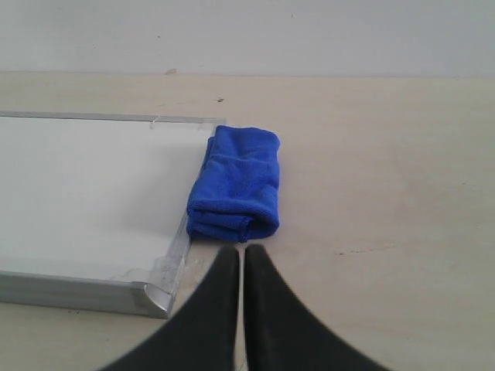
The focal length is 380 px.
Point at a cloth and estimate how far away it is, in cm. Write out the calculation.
Pixel: (236, 185)
Edges: (195, 181), (279, 187)
Apparent span = √((279 - 195)² + (187 - 181)²) = 84 px
Real span ≈ 9.0 cm
Distance from the camera = focal length · real span / apparent span = 380 · 9.0 / 84 = 40.7 cm
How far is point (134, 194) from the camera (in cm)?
41.3
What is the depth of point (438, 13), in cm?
56.5
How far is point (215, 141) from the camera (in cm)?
43.6
